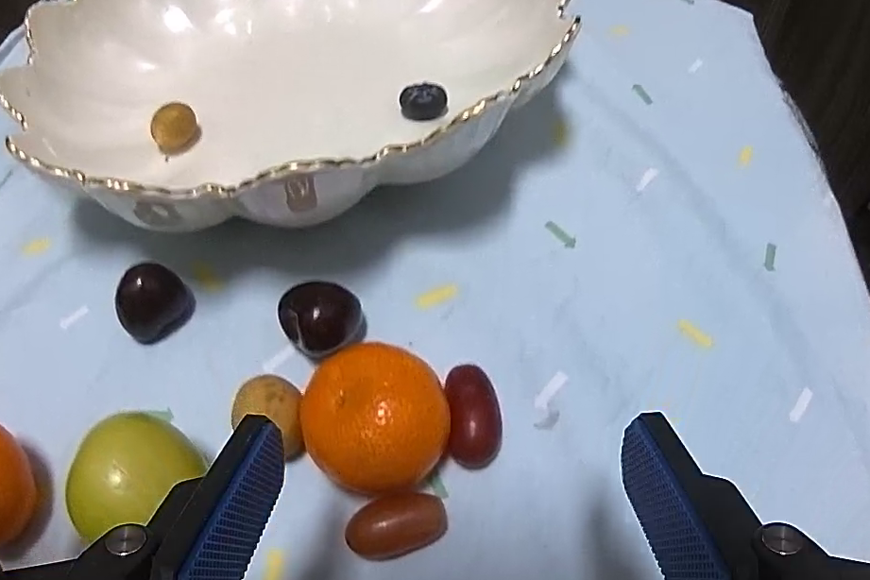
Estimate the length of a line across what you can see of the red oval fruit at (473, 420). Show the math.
True size ≈ 3.4 cm
Edge pixels: (471, 363), (476, 469)
Size in the image = sqrt((476 - 471)^2 + (469 - 363)^2) = 106 px
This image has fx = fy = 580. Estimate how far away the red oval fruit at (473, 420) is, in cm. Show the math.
Distance from the camera = focal length * true size / size in the image = 580 * 3.4 / 106 = 18.6 cm
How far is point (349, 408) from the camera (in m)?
0.16
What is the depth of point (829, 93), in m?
0.59
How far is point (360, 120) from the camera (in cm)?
26.9
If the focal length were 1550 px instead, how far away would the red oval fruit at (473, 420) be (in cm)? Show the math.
Distance from the camera = focal length * true size / size in the image = 1550 * 3.4 / 106 = 49.7 cm
